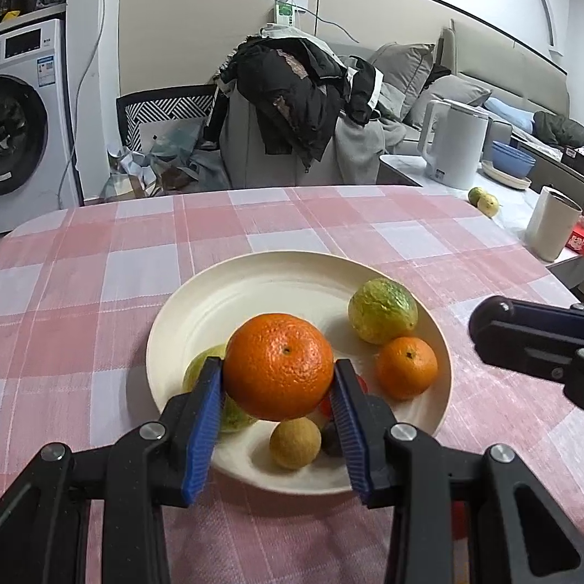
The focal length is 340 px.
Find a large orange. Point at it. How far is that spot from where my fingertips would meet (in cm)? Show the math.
Where the fingertips would meet: at (276, 366), depth ~ 13.1 cm
Large orange: at (279, 360), depth ~ 10.6 cm
Ahead = object depth - fingertip depth = 10.6 - 13.1 = -2.5 cm
Right of the fingertips ~ 0.1 cm
Down from the fingertips ~ -0.9 cm
Straight-line distance = sqrt(ahead**2 + right**2 + down**2) = sqrt((-2.5)**2 + 0.1**2 + (-0.9)**2) = 2.7 cm
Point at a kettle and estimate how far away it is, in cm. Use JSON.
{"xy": [454, 153], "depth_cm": 74.3}
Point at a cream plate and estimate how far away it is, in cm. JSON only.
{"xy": [313, 287], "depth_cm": 27.7}
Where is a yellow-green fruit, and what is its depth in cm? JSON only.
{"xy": [383, 312], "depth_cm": 21.0}
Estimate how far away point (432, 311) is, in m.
0.276
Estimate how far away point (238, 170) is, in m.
1.249
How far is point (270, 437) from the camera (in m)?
0.176
